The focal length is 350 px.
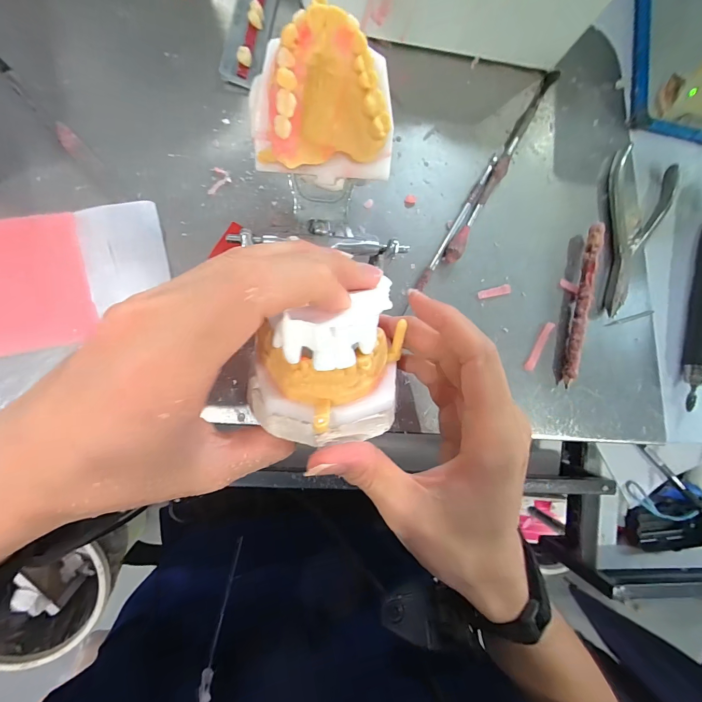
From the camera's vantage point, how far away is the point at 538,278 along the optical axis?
25.6 cm

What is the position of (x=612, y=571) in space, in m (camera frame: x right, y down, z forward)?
(0.317, 0.267, 0.422)

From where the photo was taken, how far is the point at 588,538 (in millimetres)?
437

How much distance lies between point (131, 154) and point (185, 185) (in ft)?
0.11

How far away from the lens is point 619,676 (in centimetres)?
86.7

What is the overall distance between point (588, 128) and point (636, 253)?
0.10m

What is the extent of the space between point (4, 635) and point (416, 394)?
998mm

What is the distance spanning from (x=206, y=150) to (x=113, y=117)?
5.6cm

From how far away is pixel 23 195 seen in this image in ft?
0.66

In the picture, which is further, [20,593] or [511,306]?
[20,593]

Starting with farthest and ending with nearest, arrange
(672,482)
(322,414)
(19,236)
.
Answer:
(672,482) > (19,236) > (322,414)

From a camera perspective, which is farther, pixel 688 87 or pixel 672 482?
pixel 672 482

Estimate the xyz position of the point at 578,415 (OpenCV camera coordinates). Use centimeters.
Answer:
(17.2, 4.9, 26.4)

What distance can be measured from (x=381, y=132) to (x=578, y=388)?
0.23 m

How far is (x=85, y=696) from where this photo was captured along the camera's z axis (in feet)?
0.76

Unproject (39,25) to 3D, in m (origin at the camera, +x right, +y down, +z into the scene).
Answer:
(-0.190, -0.198, 0.212)

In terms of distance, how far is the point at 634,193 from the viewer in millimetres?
284

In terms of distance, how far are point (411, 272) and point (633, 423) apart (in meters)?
0.22

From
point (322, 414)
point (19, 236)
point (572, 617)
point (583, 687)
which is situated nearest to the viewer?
point (322, 414)

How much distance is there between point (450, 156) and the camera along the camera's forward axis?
24.9cm

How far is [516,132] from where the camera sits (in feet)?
0.84

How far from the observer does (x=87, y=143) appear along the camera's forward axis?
0.671 ft
